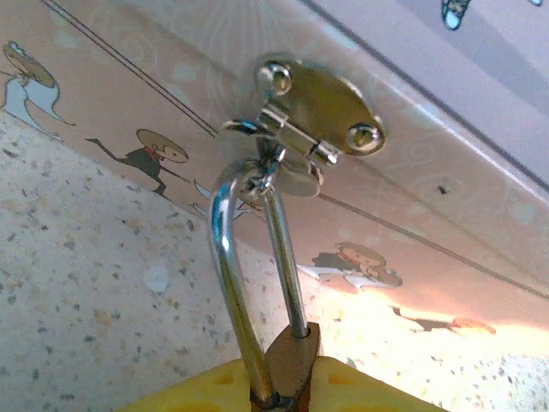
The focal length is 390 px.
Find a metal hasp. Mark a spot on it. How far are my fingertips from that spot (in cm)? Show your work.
Where the fingertips would meet: at (281, 382), depth: about 9.3 cm
Metal hasp: at (314, 112), depth: about 6.0 cm
Ahead = object depth - fingertip depth = 6.0 - 9.3 = -3.3 cm
Right of the fingertips: about 0.5 cm
Down from the fingertips: about -5.4 cm
Straight-line distance = sqrt(ahead^2 + right^2 + down^2) = sqrt((-3.3)^2 + 0.5^2 + (-5.4)^2) = 6.3 cm
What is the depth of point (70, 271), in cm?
10.8
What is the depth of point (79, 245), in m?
0.110
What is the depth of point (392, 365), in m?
0.144
